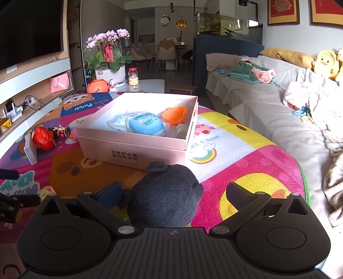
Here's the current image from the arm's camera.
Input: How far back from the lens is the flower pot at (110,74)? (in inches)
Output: Approximately 42.3 in.
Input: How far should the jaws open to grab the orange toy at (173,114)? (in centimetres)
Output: Approximately 6.0 cm.
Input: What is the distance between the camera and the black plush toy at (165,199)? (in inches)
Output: Approximately 4.8 in.
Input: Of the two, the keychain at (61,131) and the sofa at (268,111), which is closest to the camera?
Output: The keychain.
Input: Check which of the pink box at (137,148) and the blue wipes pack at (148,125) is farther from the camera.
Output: The blue wipes pack.
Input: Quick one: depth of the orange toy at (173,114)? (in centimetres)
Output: Approximately 37.7 cm.
